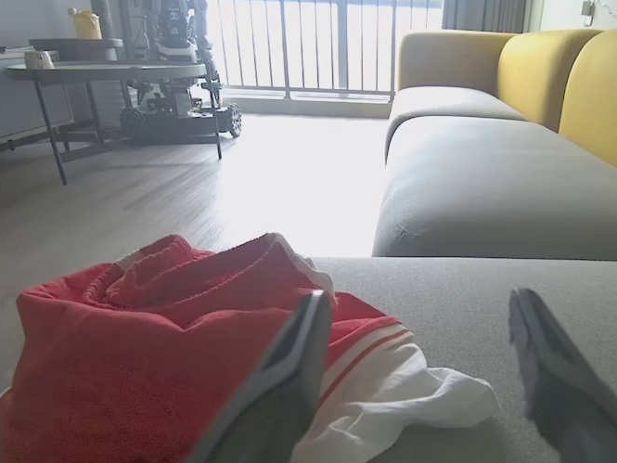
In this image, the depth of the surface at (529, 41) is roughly 184.2 centimetres.
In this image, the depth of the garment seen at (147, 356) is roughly 24.9 centimetres.
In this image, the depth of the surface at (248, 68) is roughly 359.4 centimetres.
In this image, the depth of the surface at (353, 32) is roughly 334.2 centimetres.
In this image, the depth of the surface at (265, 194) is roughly 191.5 centimetres.
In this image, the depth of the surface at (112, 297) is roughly 31.1 centimetres.
